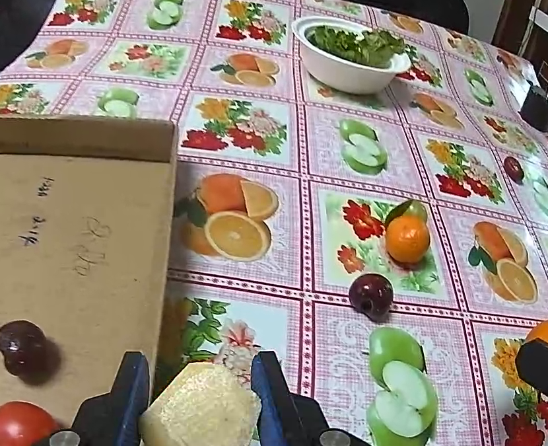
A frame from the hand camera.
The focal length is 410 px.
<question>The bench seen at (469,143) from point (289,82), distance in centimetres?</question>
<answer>22.6</answer>
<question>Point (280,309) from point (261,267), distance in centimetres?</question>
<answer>3.4</answer>
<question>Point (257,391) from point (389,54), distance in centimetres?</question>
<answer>46.4</answer>
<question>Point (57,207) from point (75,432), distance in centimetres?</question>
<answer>23.2</answer>
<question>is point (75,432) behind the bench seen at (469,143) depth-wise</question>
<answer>no</answer>
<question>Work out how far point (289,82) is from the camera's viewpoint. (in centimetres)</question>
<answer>46.1</answer>
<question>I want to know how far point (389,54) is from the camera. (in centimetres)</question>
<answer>46.3</answer>
